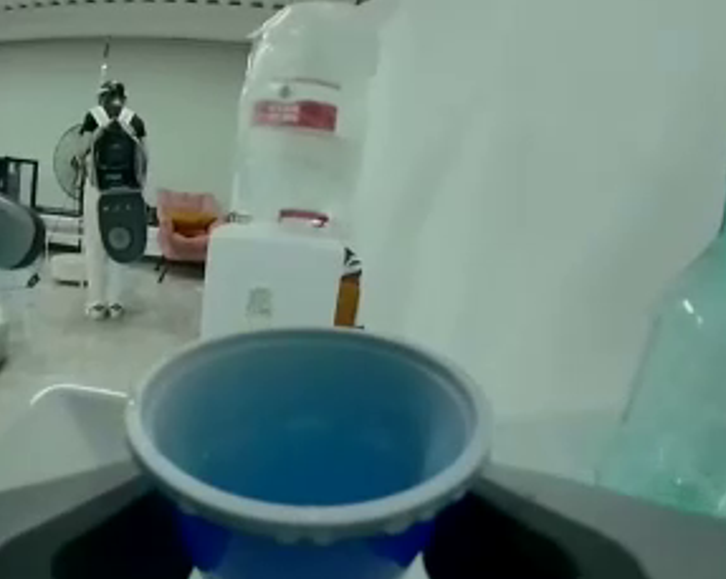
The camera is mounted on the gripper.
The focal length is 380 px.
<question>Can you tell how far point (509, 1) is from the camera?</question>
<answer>0.66 m</answer>
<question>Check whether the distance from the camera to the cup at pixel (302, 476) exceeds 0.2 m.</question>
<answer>no</answer>
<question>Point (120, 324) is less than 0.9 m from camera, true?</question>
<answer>no</answer>
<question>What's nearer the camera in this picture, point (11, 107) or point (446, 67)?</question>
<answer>point (446, 67)</answer>
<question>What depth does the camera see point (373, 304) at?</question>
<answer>1.60 m</answer>
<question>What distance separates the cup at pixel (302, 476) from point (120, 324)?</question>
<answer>2.52 m</answer>
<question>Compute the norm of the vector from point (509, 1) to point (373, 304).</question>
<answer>1.18 m</answer>
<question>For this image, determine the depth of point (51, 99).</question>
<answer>3.19 m</answer>
